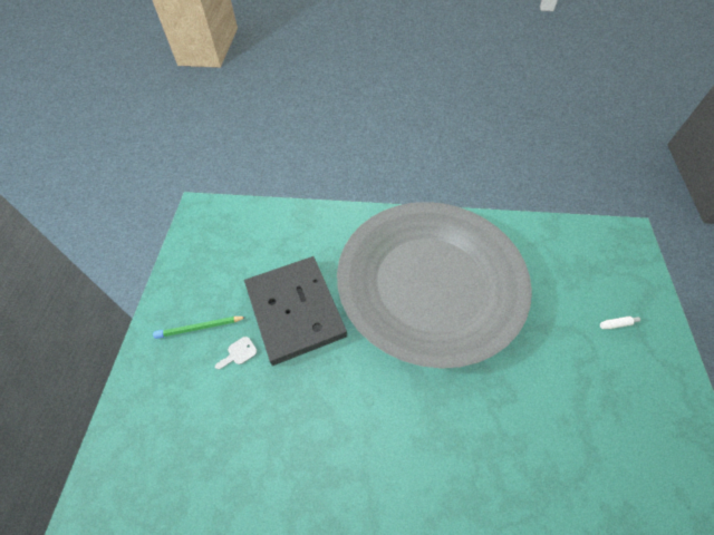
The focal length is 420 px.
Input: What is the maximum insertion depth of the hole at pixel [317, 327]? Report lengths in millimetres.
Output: 5 millimeters.
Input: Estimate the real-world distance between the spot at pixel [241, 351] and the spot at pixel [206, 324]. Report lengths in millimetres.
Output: 54 millimeters.
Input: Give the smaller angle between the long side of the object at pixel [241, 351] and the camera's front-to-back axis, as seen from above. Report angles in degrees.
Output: 54°.
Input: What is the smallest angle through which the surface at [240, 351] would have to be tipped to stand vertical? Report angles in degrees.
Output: 89°.
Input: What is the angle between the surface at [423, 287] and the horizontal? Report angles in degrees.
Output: 0°.
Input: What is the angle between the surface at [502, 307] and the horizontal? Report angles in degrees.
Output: 20°.
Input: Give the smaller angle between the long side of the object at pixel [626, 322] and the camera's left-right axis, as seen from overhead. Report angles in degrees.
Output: 10°.
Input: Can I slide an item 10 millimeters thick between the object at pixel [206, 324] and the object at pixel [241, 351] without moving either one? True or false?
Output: True.
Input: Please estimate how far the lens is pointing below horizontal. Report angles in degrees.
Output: 57°.
